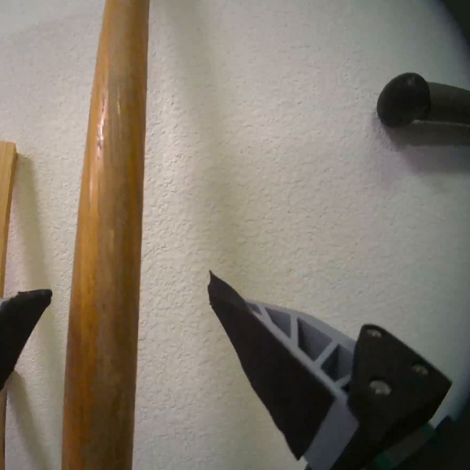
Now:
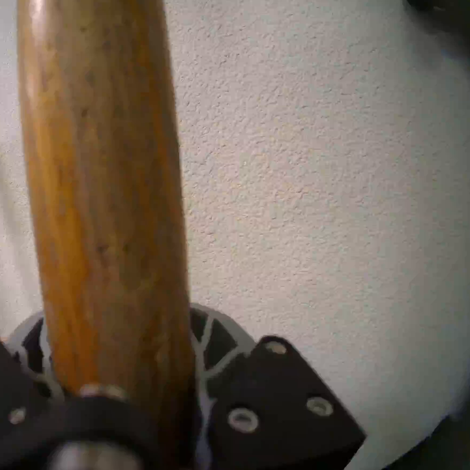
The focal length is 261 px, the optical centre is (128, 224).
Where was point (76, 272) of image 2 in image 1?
moved
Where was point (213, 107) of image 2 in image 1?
[156, 206]
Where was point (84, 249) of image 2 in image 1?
moved
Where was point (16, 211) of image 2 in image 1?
out of view
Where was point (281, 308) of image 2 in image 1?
[208, 425]
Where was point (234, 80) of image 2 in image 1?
[181, 183]
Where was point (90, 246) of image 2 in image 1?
moved
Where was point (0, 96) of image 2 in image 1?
out of view
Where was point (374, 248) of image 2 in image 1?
hidden
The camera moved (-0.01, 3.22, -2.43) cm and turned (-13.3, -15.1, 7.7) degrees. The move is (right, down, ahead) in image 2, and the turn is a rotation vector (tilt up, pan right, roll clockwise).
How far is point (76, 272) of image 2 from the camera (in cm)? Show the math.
Match in image 1: it moved, so can't triangulate
Depth by eye: about 6.2 cm
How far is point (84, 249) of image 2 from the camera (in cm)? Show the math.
Match in image 1: it moved, so can't triangulate
Depth by eye: about 6.2 cm
